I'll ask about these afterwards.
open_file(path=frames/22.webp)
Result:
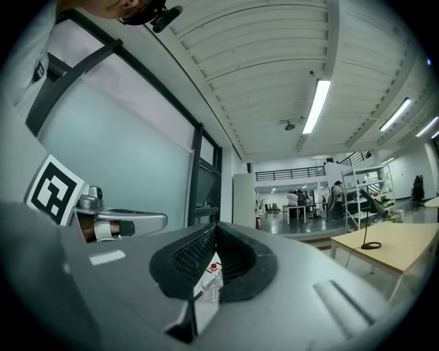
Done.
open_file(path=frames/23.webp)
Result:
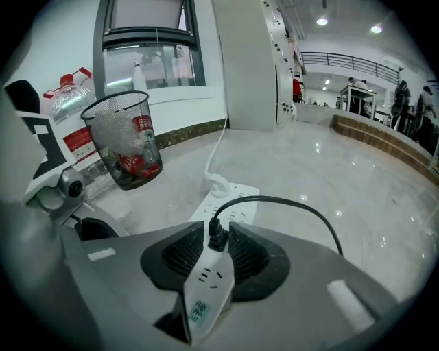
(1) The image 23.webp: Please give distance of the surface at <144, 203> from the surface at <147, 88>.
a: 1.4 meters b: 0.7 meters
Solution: b
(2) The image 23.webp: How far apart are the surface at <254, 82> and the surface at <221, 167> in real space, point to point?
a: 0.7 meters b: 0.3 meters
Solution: a
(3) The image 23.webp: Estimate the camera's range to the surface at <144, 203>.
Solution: 0.2 meters.
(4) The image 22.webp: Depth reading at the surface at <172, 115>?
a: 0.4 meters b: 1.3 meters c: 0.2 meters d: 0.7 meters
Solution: b
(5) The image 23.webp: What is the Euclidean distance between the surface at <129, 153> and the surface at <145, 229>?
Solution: 0.2 meters.
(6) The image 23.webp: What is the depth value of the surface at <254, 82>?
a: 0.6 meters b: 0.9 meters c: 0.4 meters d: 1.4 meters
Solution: a
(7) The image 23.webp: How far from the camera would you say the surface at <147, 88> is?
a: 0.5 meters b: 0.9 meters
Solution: a
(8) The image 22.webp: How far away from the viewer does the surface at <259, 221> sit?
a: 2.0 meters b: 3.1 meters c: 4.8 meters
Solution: b
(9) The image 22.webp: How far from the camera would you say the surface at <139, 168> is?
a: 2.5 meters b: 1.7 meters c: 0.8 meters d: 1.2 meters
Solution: c
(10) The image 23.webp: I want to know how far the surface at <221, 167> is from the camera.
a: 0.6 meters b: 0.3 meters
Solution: b
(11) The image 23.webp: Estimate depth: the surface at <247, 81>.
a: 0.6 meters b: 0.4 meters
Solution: a
